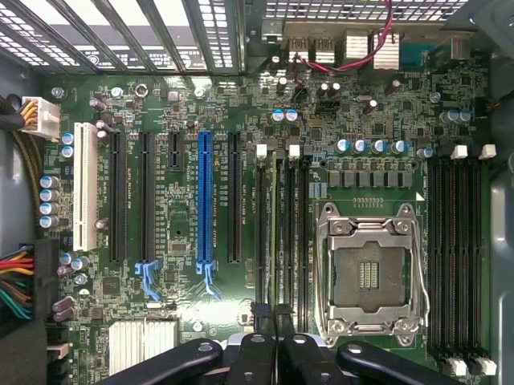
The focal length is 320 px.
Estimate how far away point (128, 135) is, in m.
0.223
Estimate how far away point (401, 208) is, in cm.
22.7
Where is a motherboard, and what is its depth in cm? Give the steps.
Location: (318, 194)
Endpoints: (44, 227), (487, 215)
Apparent span = √((487 - 44)² + (227 - 215)²) = 443 px
True span ≈ 31.4 cm
Depth = focal length × true span / apparent span = 320 × 31.4 / 443 = 22.7 cm
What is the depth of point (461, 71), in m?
0.231
